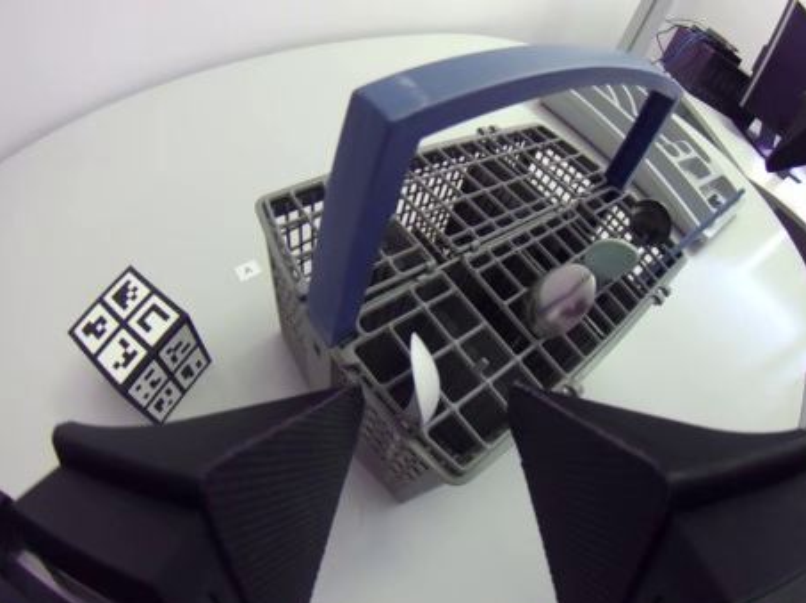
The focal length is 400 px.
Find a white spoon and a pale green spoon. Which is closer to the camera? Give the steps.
White spoon: pixel (422, 377), depth ≈ 12.6 cm
Pale green spoon: pixel (612, 262), depth ≈ 18.5 cm
Compare the depths: 12.6 < 18.5
Closer: white spoon
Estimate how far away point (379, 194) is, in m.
0.095
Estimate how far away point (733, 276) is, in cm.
46.0
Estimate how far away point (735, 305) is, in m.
0.424
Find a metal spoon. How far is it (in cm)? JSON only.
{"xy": [564, 297], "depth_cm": 15.4}
